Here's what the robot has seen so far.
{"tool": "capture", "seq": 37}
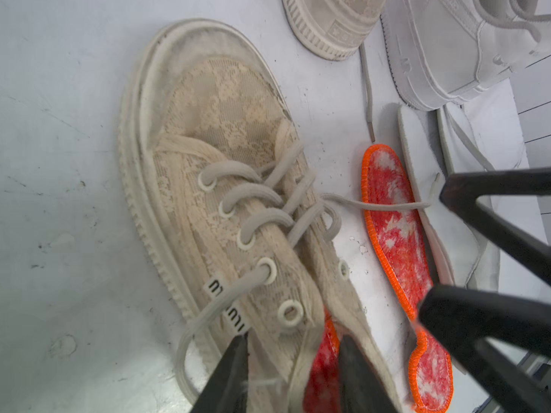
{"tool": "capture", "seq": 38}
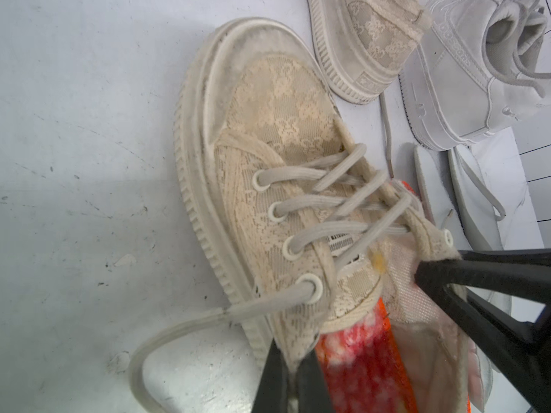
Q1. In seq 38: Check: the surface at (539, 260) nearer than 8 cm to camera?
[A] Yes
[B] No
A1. [B]

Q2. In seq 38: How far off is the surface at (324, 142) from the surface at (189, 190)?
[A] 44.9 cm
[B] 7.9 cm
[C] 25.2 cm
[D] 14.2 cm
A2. [B]

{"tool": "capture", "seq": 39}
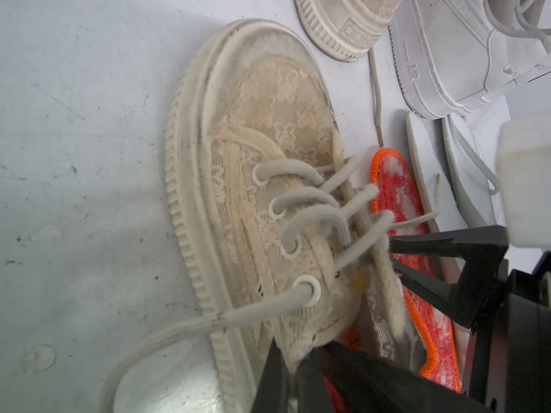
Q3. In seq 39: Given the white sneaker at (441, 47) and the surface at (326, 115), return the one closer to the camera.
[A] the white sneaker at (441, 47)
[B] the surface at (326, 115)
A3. [B]

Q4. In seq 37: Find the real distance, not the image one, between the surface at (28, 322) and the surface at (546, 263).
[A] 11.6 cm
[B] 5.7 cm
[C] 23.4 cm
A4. [C]

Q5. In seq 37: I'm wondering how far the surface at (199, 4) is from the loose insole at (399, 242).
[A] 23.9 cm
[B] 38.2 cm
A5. [A]

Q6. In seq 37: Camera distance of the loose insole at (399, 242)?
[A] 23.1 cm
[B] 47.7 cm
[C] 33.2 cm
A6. [A]

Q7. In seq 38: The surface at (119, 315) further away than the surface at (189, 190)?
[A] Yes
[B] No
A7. [A]

